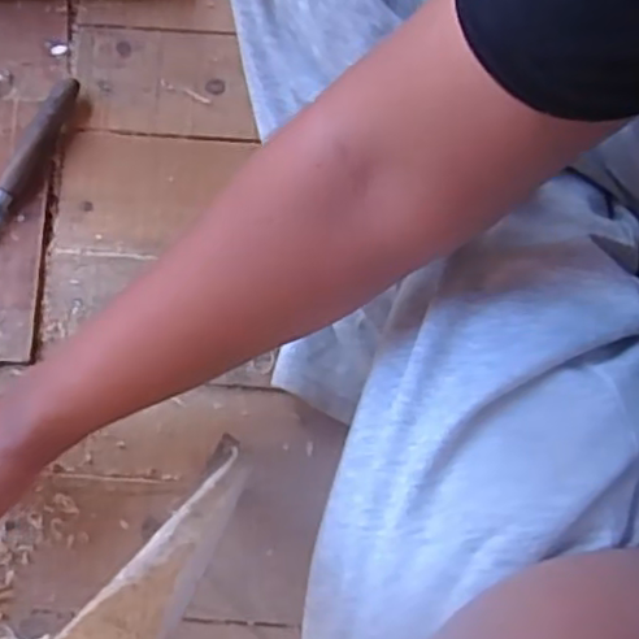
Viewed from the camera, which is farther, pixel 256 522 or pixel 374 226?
pixel 256 522

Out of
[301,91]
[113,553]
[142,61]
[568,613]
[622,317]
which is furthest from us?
[142,61]

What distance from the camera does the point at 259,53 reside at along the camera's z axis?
0.472m

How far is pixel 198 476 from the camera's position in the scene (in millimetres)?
537

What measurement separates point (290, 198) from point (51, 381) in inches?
6.62

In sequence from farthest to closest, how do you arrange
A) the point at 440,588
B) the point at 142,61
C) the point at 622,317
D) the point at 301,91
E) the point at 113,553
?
the point at 142,61 → the point at 113,553 → the point at 301,91 → the point at 622,317 → the point at 440,588

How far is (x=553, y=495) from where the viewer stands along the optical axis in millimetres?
343

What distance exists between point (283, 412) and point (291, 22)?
247mm

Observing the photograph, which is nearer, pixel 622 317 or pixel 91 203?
pixel 622 317

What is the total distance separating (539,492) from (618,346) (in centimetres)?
8.9

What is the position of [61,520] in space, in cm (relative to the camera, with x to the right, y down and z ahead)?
(-16.6, 12.8, 52.1)

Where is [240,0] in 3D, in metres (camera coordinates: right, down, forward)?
(-0.046, -0.186, 0.472)

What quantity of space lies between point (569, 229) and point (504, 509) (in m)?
0.170

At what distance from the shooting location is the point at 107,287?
551mm

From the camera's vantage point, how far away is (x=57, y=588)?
0.514m

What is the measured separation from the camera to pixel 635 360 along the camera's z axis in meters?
0.389

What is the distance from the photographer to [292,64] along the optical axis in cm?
44.7

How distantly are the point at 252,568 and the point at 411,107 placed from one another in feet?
1.058

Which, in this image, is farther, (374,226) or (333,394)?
(333,394)

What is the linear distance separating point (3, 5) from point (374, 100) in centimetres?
38.3

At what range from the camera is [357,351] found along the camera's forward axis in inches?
20.66

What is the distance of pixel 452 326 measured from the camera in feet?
1.340

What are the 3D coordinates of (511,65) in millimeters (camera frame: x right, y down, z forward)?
(65, -87, 284)
